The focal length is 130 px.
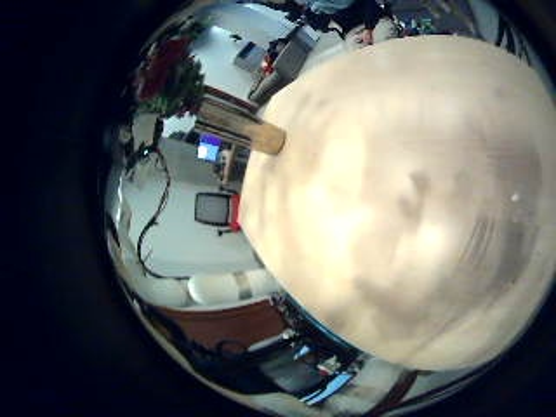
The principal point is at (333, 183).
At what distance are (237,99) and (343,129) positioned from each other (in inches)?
163.02

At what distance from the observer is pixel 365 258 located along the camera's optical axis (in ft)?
0.62

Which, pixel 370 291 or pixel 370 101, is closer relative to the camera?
pixel 370 291

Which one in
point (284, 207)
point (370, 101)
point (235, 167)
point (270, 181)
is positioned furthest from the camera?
point (235, 167)

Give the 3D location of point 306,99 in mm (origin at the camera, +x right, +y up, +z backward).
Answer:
(-91, 280, -384)

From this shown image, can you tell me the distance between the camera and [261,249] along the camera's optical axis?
0.40 meters

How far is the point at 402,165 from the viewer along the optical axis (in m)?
0.18

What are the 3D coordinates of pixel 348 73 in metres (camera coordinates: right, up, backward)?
(0.040, 0.303, -0.290)

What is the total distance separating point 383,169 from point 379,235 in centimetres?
10.3

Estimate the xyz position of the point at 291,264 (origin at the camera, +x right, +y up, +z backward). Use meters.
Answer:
(-0.111, -0.210, -0.293)

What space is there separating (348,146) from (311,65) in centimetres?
277.1

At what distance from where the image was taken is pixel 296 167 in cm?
34.0

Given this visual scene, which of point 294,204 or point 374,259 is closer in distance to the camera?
point 374,259

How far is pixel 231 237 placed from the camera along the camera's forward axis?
1663 millimetres

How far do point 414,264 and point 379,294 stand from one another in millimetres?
76

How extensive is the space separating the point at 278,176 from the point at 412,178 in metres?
0.36

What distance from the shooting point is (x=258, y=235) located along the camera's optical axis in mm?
431

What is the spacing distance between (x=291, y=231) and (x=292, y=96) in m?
0.51

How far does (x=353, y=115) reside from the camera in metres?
0.26

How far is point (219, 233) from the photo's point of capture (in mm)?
1226

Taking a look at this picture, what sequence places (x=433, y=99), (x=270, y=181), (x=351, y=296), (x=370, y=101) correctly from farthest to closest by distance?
(x=270, y=181) → (x=370, y=101) → (x=351, y=296) → (x=433, y=99)

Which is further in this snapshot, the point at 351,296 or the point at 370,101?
the point at 370,101

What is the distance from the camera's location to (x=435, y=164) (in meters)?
0.15
